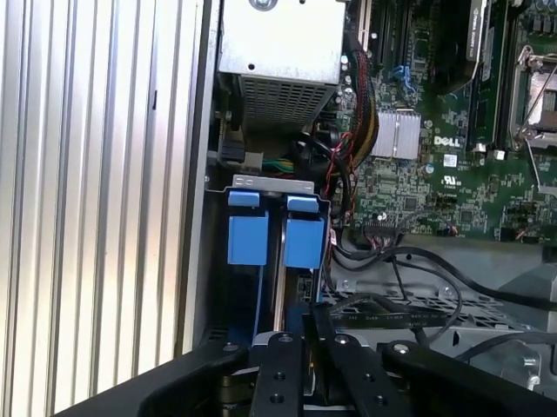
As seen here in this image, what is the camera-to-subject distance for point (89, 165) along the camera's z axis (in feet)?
1.07

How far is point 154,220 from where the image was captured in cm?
33.6

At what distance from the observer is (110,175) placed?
330 millimetres

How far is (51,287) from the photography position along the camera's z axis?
32.5cm

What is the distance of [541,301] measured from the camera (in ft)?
0.87

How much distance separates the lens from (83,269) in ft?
1.08

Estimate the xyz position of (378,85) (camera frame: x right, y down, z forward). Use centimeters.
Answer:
(9.5, -12.1, 32.5)

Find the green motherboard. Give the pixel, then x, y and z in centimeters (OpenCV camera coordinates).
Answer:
[452, 166], at (17.1, -4.6, 33.5)

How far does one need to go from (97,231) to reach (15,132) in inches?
4.67

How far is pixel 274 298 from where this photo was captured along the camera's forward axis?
0.657 feet

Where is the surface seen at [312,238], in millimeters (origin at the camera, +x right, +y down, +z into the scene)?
(19, 14, 188)

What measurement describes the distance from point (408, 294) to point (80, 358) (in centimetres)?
32.6

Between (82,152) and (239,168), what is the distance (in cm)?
19.6

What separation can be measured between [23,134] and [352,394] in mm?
371

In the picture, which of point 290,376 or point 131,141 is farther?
point 131,141

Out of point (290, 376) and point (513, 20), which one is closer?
point (290, 376)

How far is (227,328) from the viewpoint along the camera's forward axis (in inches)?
10.24

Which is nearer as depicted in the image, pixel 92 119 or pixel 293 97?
pixel 293 97
